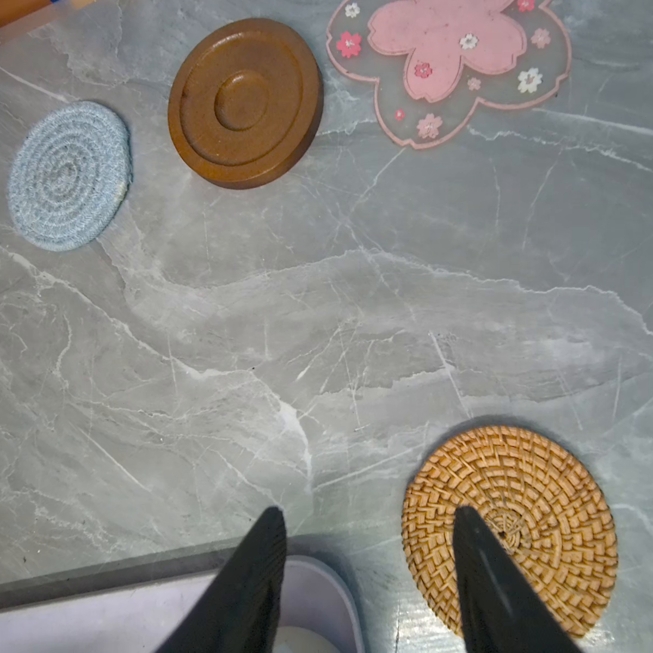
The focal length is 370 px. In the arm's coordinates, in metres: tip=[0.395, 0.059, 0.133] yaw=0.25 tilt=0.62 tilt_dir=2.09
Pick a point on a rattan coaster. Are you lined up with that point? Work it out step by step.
Rattan coaster: pixel (536, 509)
Going straight down, the gripper lands at: (411, 442)
Error right in the picture ~ 0.067 m
Error up in the picture ~ -0.028 m
Picture right, in the arm's axes = (cos(yaw), sin(yaw)) = (cos(0.25), sin(0.25)) = (0.969, 0.247)
Picture up, in the arm's axes = (-sin(yaw), cos(yaw)) = (-0.247, 0.969)
Move = error right * picture right + error up * picture up = 0.067 * (0.969, 0.247) + (-0.028) * (-0.247, 0.969) = (0.072, -0.011) m
Goal = tip + move = (0.395, 0.059) + (0.072, -0.011) = (0.467, 0.048) m
Length of the move = sqrt(0.072**2 + (-0.011)**2) = 0.073 m
Lined up (within 0.02 m)? 0.073 >= 0.02, so no
